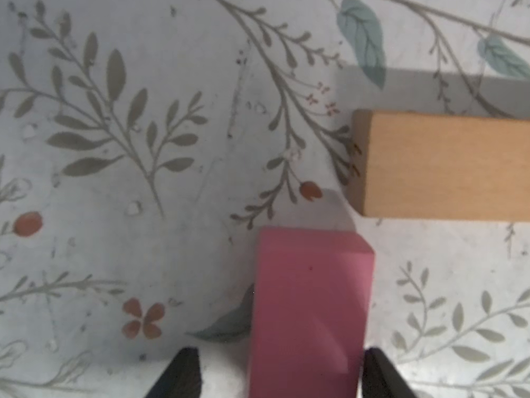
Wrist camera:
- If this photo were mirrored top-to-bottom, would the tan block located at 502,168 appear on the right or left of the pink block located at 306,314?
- right
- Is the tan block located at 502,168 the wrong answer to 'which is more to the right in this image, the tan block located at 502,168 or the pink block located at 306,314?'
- no
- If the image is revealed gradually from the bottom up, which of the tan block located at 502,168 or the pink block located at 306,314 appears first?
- the pink block
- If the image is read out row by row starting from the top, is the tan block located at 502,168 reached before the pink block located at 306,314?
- yes
